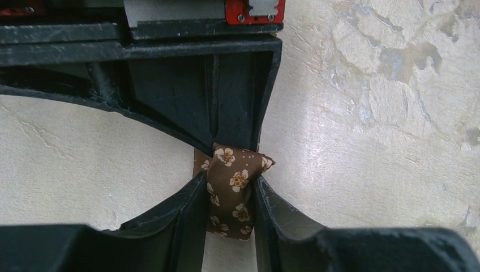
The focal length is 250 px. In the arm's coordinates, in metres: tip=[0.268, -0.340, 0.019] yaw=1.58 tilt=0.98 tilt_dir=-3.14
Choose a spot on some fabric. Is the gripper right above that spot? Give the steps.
Fabric: at (237, 165)
Where the gripper would land: (231, 177)
Offset right in the image ≈ 0.004 m
Offset up in the image ≈ 0.007 m
Image right, in the arm's axes = (cos(yaw), sin(yaw)) = (cos(1.58), sin(1.58)) = (-0.009, 1.000)
Image up, in the arm's axes = (-sin(yaw), cos(yaw)) = (-1.000, -0.009)
Move = offset right × image right + offset up × image up = 0.004 × (-0.009, 1.000) + 0.007 × (-1.000, -0.009) = (-0.007, 0.004) m
Target = tip + move = (0.268, -0.340) + (-0.007, 0.004) = (0.261, -0.336) m
Distance to move = √((-0.007)² + 0.004²) = 0.008 m
Lined up (within 0.02 m)? 0.008 < 0.02, so yes
